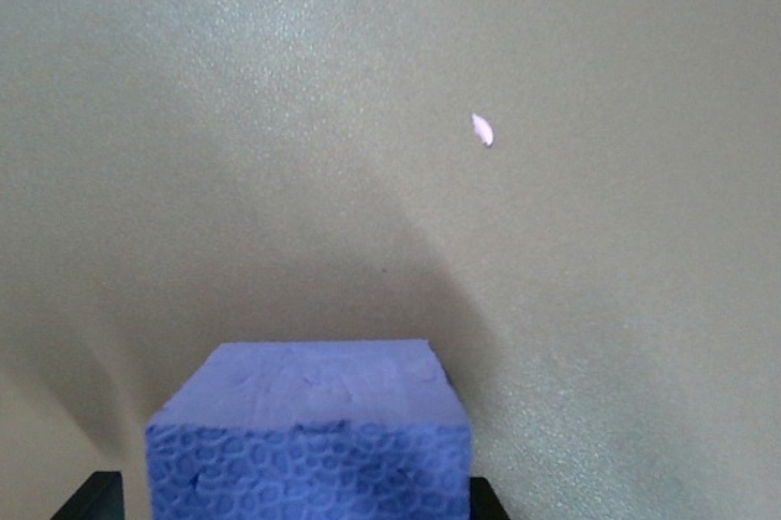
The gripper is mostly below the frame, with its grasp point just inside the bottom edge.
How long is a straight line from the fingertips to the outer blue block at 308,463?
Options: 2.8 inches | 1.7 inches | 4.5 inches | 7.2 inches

2.8 inches

